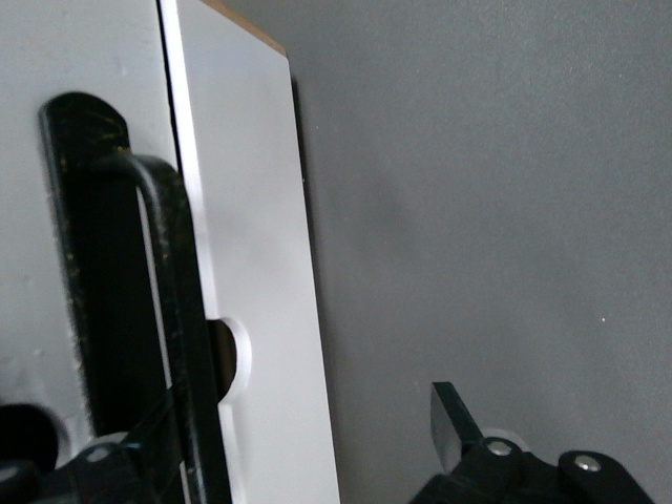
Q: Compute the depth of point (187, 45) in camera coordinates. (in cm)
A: 17.0
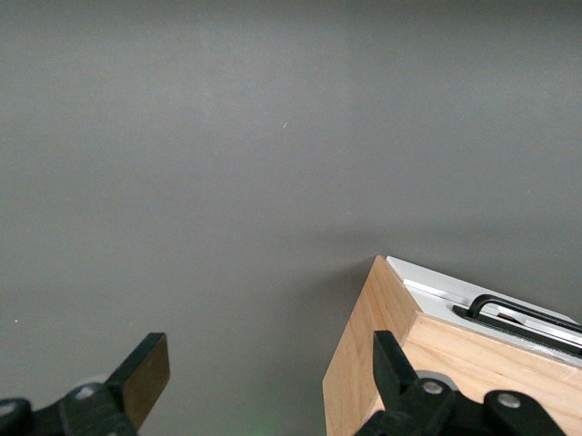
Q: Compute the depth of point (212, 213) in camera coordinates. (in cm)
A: 56.9
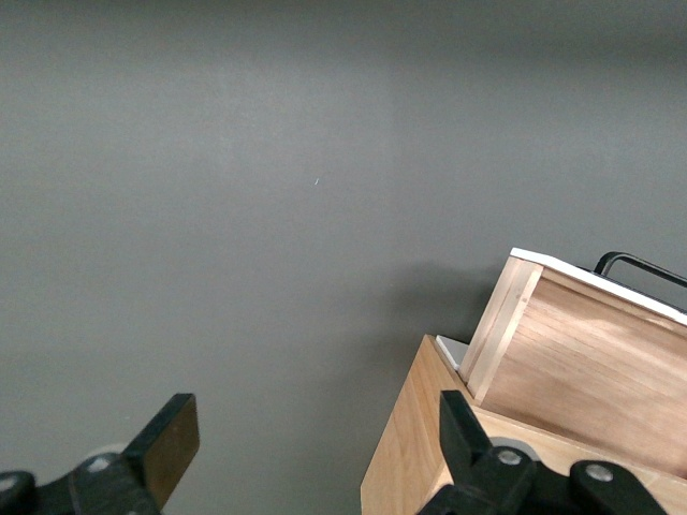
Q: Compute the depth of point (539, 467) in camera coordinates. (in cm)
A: 10.8
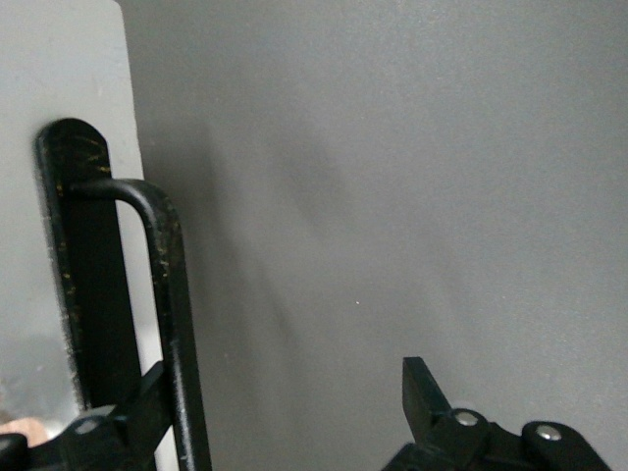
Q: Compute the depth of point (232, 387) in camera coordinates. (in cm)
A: 31.1
